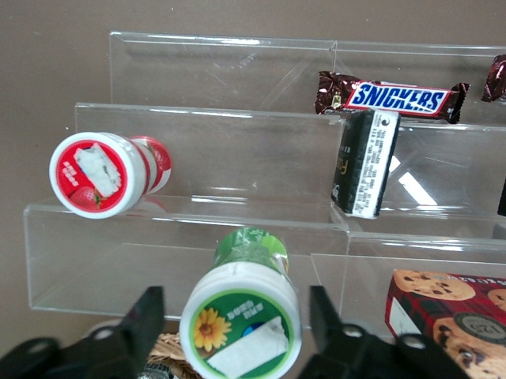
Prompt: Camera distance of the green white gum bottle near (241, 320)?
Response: Roughly 13.1 cm.

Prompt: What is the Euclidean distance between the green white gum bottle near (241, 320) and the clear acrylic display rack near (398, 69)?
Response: Roughly 32.0 cm.

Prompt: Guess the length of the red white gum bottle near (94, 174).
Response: Roughly 8.8 cm.

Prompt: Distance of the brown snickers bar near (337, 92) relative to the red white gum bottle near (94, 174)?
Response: Roughly 22.9 cm.

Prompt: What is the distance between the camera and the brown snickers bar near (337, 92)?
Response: Roughly 29.9 cm.

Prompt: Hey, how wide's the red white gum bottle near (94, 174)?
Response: Roughly 5.3 cm.

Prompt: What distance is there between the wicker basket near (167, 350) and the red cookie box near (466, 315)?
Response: Roughly 30.0 cm.

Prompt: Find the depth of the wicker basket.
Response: Roughly 34.0 cm.

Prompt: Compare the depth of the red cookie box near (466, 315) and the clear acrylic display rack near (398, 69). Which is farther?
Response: The clear acrylic display rack.

